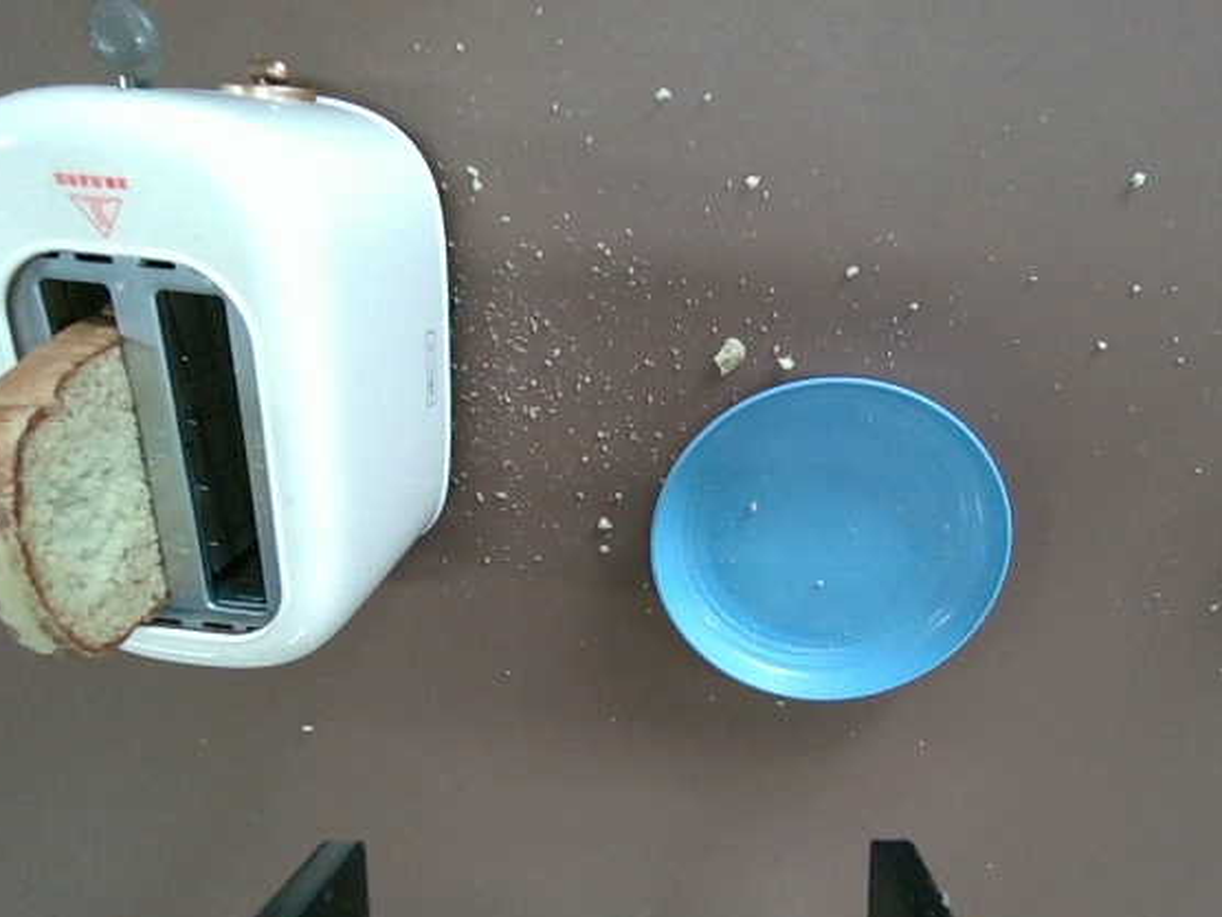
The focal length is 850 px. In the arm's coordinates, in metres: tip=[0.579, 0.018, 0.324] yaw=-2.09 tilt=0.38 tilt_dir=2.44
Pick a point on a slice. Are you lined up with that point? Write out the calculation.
Slice: pixel (60, 517)
Spot straight below the gripper: (696, 380)
Offset right in the image ≈ -0.203 m
Offset up in the image ≈ 0.014 m (measured parallel to the ground, though from here the point appears below the landing spot)
Image right, in the arm's axes = (cos(yaw), sin(yaw)) = (cos(-2.09), sin(-2.09)) = (-0.496, -0.868)
Image up, in the arm's axes = (-sin(yaw), cos(yaw)) = (0.868, -0.496)
Move = offset right × image right + offset up × image up = -0.203 × (-0.496, -0.868) + 0.014 × (0.868, -0.496) = (0.113, 0.169) m
Goal = tip + move = (0.579, 0.018) + (0.113, 0.169) = (0.692, 0.187) m
Distance to move = √(0.113² + 0.169²) = 0.203 m
Lined up (within 0.02 m)? 0.203 ≥ 0.02, so no
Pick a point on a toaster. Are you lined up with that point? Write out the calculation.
Toaster: pixel (256, 225)
Spot straight below the gripper: (696, 380)
Offset right in the image ≈ -0.140 m
Offset up in the image ≈ 0.100 m
Image right, in the arm's axes = (cos(yaw), sin(yaw)) = (cos(-2.09), sin(-2.09)) = (-0.496, -0.868)
Image up, in the arm's axes = (-sin(yaw), cos(yaw)) = (0.868, -0.496)
Move = offset right × image right + offset up × image up = -0.140 × (-0.496, -0.868) + 0.100 × (0.868, -0.496) = (0.156, 0.072) m
Goal = tip + move = (0.579, 0.018) + (0.156, 0.072) = (0.735, 0.090) m
Distance to move = √(0.156² + 0.072²) = 0.172 m
Lined up (within 0.02 m)? 0.172 ≥ 0.02, so no
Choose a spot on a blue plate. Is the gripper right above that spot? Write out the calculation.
Blue plate: pixel (831, 544)
Spot straight below the gripper: (696, 380)
Offset right in the image ≈ 0.077 m
Offset up in the image ≈ -0.094 m
Image right, in the arm's axes = (cos(yaw), sin(yaw)) = (cos(-2.09), sin(-2.09)) = (-0.496, -0.868)
Image up, in the arm's axes = (-sin(yaw), cos(yaw)) = (0.868, -0.496)
Move = offset right × image right + offset up × image up = 0.077 × (-0.496, -0.868) + (-0.094) × (0.868, -0.496) = (-0.120, -0.020) m
Goal = tip + move = (0.579, 0.018) + (-0.120, -0.020) = (0.459, -0.002) m
Distance to move = √((-0.120)² + (-0.020)²) = 0.122 m
Lined up (within 0.02 m)? 0.122 ≥ 0.02, so no
